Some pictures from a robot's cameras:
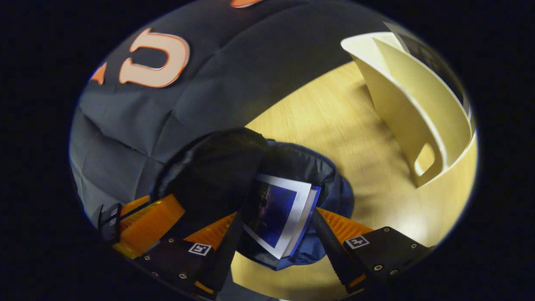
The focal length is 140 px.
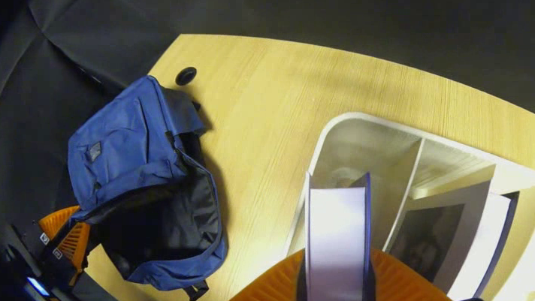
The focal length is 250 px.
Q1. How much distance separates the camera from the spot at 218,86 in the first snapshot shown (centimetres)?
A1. It's roughly 37.8cm from the lens.

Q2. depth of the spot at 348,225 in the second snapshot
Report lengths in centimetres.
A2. Its depth is about 11.6cm.

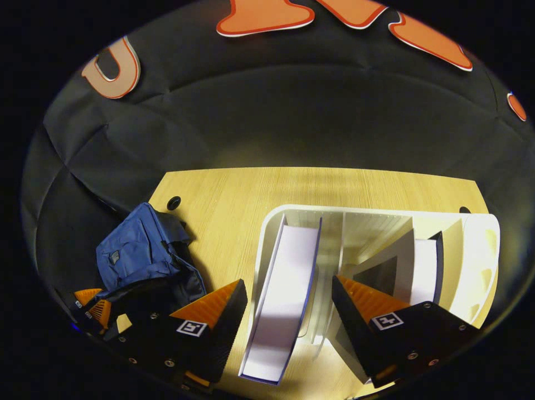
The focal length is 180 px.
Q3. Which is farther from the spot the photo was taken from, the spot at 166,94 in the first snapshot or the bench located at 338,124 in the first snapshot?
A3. Probably the spot at 166,94 in the first snapshot.

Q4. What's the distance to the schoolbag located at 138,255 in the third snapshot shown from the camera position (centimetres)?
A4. I'd say 30.9cm.

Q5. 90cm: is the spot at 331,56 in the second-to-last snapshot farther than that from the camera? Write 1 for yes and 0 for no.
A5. 0

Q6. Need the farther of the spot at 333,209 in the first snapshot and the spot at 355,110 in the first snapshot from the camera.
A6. That's the spot at 355,110 in the first snapshot.

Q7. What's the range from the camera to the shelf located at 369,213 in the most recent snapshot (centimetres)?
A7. It's roughly 15.4cm from the lens.

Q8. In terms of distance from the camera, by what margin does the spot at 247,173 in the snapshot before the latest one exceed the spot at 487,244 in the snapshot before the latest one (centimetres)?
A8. About 29.9cm.

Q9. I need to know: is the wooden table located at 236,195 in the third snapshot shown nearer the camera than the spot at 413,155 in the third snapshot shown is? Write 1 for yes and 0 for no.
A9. 0

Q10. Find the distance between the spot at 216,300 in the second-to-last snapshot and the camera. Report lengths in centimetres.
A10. Its depth is about 34.3cm.

